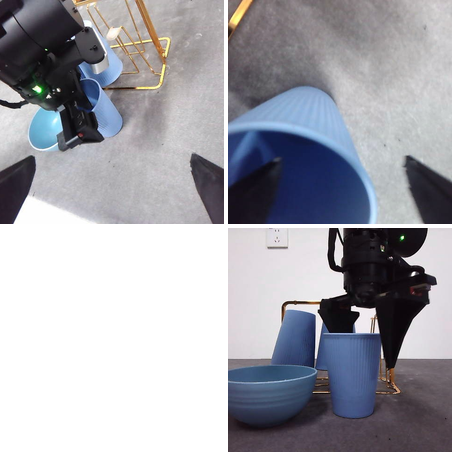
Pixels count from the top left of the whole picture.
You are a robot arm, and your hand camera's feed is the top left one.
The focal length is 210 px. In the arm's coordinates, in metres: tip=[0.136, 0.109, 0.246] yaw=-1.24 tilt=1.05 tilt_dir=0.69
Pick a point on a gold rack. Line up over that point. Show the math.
Gold rack: at (151, 29)
Going straight down, the gripper lands at: (201, 212)
Offset right in the picture ≈ -0.001 m
Offset up in the picture ≈ 0.272 m
Picture right, in the arm's axes = (cos(yaw), sin(yaw)) = (cos(-1.24), sin(-1.24)) = (0.325, -0.946)
Picture up, in the arm's axes = (-sin(yaw), cos(yaw)) = (0.946, 0.325)
Move = offset right × picture right + offset up × picture up = -0.001 × (0.325, -0.946) + 0.272 × (0.946, 0.325) = (0.257, 0.089) m
New position = tip + move = (0.136, 0.109) + (0.257, 0.089) = (0.393, 0.198) m
Length of the move = √(0.257² + 0.089²) = 0.272 m
Lined up before the move (within 0.02 m)? 0.272 ≥ 0.02, so no
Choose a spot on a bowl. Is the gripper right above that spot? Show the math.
Bowl: at (44, 135)
Going straight down, the gripper lands at: (201, 212)
Offset right in the picture ≈ -0.289 m
Offset up in the picture ≈ 0.170 m
Picture right, in the arm's axes = (cos(yaw), sin(yaw)) = (cos(-1.24), sin(-1.24)) = (0.325, -0.946)
Picture up, in the arm's axes = (-sin(yaw), cos(yaw)) = (0.946, 0.325)
Move = offset right × picture right + offset up × picture up = -0.289 × (0.325, -0.946) + 0.170 × (0.946, 0.325) = (0.067, 0.329) m
New position = tip + move = (0.136, 0.109) + (0.067, 0.329) = (0.203, 0.438) m
Length of the move = √(0.067² + 0.329²) = 0.336 m
Lined up (within 0.02 m)? 0.336 ≥ 0.02, so no
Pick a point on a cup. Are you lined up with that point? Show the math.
Cup: at (105, 117)
Going straight down, the gripper lands at: (201, 212)
Offset right in the picture ≈ -0.105 m
Offset up in the picture ≈ 0.141 m
Picture right, in the arm's axes = (cos(yaw), sin(yaw)) = (cos(-1.24), sin(-1.24)) = (0.325, -0.946)
Picture up, in the arm's axes = (-sin(yaw), cos(yaw)) = (0.946, 0.325)
Move = offset right × picture right + offset up × picture up = -0.105 × (0.325, -0.946) + 0.141 × (0.946, 0.325) = (0.099, 0.145) m
New position = tip + move = (0.136, 0.109) + (0.099, 0.145) = (0.235, 0.254) m
Length of the move = √(0.099² + 0.145²) = 0.176 m
Lined up (within 0.02 m)? 0.176 ≥ 0.02, so no
